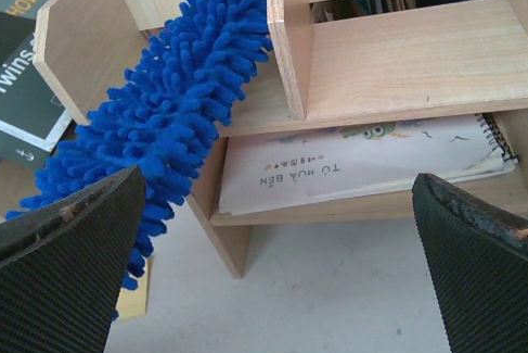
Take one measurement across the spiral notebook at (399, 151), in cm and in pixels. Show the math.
Real size ≈ 28.8 cm
Endpoints: (222, 178), (502, 136)
Apparent size = √((502 − 222)² + (178 − 136)²) = 283 px
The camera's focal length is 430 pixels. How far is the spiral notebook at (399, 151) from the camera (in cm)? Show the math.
Distance from the camera = focal length × real size ÷ apparent size = 430 × 28.8 ÷ 283 = 43.8 cm
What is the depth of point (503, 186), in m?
0.395
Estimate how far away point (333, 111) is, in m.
0.336
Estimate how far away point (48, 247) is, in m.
0.089
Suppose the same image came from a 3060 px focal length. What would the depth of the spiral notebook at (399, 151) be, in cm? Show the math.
Distance from the camera = focal length × real size ÷ apparent size = 3060 × 28.8 ÷ 283 = 311.4 cm
